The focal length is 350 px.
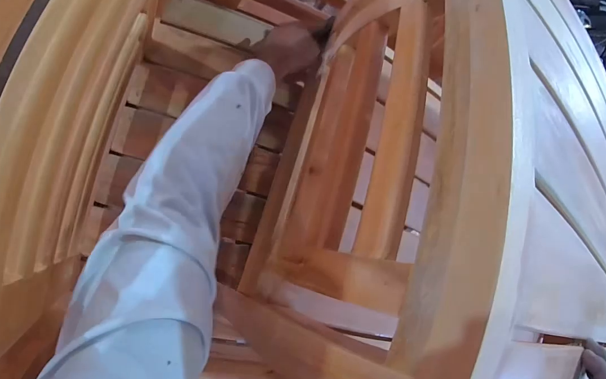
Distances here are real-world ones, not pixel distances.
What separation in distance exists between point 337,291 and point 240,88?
0.230 m

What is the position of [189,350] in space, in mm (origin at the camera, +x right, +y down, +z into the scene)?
(-72, 107, 202)

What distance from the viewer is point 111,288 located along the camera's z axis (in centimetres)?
20.2

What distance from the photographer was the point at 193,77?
0.537m

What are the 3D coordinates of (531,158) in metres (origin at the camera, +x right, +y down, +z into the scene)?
(0.125, -0.016, 0.159)

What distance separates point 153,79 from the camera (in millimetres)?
500

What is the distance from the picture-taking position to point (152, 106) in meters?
0.498

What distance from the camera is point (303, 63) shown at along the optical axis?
45.8 centimetres

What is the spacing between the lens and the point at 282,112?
0.611 metres

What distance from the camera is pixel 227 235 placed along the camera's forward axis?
55.0cm

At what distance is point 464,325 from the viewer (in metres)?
0.134

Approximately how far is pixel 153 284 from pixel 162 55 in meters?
0.429

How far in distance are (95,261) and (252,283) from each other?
0.217 meters

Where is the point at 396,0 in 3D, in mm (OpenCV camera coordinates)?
(108, -207, 334)

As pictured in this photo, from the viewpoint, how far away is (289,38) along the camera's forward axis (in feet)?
1.496
